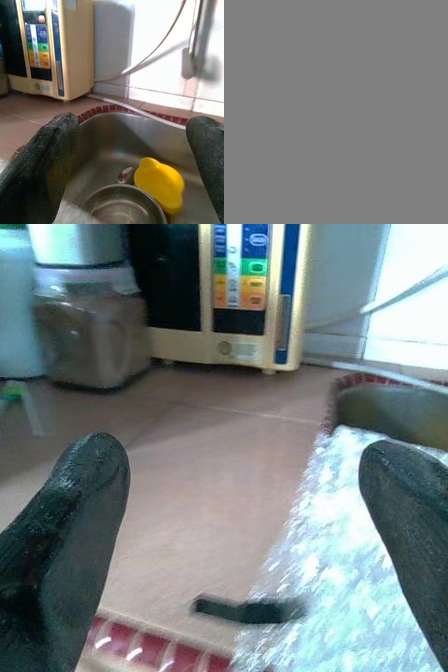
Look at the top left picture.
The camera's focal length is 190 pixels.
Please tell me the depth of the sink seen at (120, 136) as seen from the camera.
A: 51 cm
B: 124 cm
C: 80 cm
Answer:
A
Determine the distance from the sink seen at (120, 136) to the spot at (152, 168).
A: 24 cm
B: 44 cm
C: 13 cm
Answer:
C
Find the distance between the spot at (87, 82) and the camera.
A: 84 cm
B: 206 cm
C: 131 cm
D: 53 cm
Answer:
D
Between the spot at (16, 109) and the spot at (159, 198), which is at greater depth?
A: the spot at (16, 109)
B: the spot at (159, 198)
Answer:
A
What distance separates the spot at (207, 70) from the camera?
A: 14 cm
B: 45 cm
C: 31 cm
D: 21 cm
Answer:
B
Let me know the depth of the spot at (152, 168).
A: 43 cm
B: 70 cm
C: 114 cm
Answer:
A
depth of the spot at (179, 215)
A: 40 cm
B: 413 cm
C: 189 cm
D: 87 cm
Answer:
A
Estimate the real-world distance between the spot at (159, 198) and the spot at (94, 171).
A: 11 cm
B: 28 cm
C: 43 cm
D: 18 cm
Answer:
D
